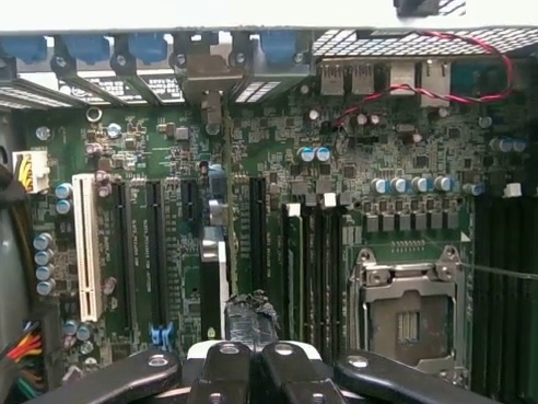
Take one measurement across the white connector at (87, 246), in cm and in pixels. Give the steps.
True size: about 8.5 cm
Edges: (83, 174), (92, 321)
Size in pixels = sqrt((92 - 83)^2 + (321 - 174)^2) = 147 px
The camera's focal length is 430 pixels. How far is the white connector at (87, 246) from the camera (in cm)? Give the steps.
Depth = focal length * true size / size in pixels = 430 * 8.5 / 147 = 24.9 cm
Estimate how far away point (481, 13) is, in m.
0.112
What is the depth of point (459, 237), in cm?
27.3
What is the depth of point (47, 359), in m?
0.241
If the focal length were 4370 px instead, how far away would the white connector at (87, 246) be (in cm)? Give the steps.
Depth = focal length * true size / size in pixels = 4370 * 8.5 / 147 = 252.7 cm
